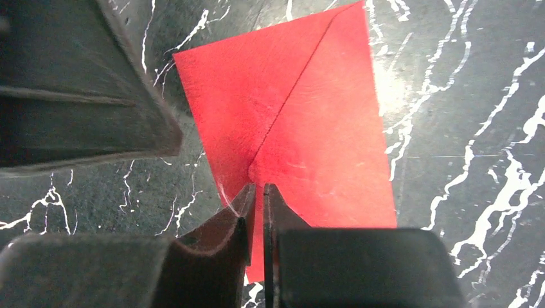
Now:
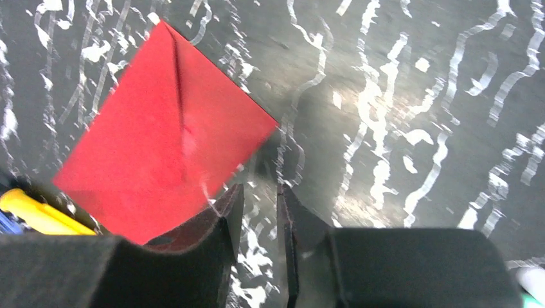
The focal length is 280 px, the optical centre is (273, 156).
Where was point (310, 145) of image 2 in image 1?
[481, 44]
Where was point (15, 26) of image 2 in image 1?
out of view
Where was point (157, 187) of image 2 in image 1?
[258, 50]
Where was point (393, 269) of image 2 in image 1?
on the gripper
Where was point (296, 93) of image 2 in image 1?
out of view
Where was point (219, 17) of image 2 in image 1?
out of view
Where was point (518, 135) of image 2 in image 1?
out of view
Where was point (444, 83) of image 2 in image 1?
out of view
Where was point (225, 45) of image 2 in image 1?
out of view
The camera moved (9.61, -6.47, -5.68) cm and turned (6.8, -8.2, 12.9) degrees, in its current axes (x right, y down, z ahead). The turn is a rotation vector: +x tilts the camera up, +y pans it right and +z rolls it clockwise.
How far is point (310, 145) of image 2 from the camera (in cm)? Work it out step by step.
In image 1: (481, 44)
Lens distortion: small
Without the rotation = (481, 44) rotated by (-6.8, 8.2, -12.9) degrees = (507, 20)
Shift in x = 507 - 310 = 197 px
Pixels from centre = 507 - 273 = 234 px
Depth = (focal length * move right - pixels from centre * move ahead) / shift = (280 * 9.61 - 234 * (-5.68)) / 197 = (2690.8 - (-1329.12)) / 197 = 4019.92 / 197 = 20.4 cm
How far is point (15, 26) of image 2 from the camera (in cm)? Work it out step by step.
In image 1: out of view, so can't triangulate
Estimated depth ~ 21.1 cm
